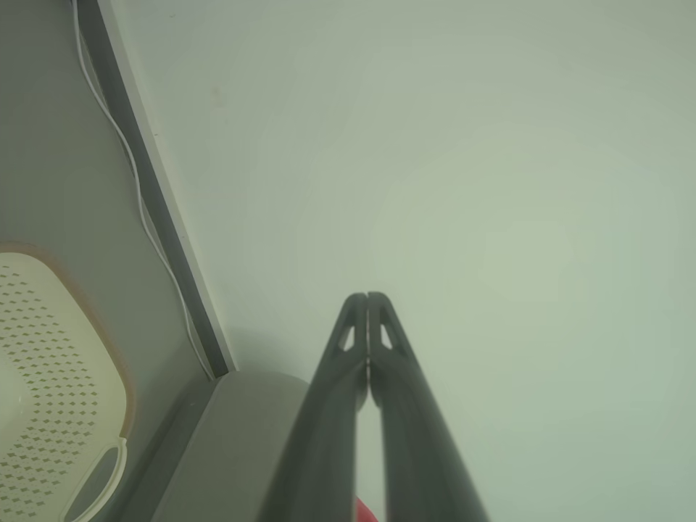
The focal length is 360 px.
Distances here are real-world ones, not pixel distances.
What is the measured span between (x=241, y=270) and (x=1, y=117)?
477mm

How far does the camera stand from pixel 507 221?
0.71m

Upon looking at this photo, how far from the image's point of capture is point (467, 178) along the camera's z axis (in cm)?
68.2

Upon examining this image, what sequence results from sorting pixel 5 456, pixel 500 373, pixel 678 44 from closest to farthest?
pixel 5 456
pixel 678 44
pixel 500 373

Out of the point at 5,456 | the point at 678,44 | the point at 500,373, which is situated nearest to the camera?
the point at 5,456

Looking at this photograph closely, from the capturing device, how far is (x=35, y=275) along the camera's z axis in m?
0.40

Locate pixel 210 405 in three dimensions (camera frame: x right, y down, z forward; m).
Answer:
(-0.291, 0.308, 0.757)

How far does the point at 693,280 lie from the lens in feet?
2.29

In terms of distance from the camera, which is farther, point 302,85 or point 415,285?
point 415,285

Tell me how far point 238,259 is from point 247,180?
0.628ft

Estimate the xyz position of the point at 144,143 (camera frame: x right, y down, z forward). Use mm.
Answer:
(-400, -231, 728)

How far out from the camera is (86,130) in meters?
0.65

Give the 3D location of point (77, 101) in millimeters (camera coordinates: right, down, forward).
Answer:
(-461, -273, 628)

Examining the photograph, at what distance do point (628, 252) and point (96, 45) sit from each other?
110.5cm

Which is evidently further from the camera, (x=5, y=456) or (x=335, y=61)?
(x=335, y=61)

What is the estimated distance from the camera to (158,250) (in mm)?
819

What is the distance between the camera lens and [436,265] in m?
0.78

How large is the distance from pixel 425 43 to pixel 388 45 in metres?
0.06

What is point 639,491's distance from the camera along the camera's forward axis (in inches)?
40.31

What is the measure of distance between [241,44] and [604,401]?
1178 mm

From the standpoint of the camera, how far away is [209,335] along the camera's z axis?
951 mm

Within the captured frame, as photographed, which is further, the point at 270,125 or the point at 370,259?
the point at 370,259

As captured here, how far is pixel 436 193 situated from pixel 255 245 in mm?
412
